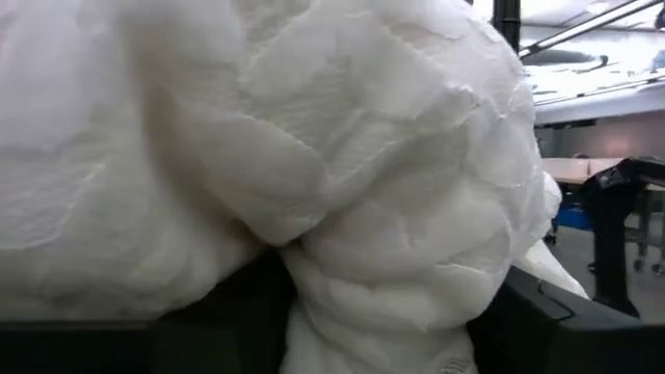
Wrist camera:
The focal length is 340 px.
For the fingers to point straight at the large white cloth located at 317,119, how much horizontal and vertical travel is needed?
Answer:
13mm to the left; 47mm up
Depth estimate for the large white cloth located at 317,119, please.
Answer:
59mm
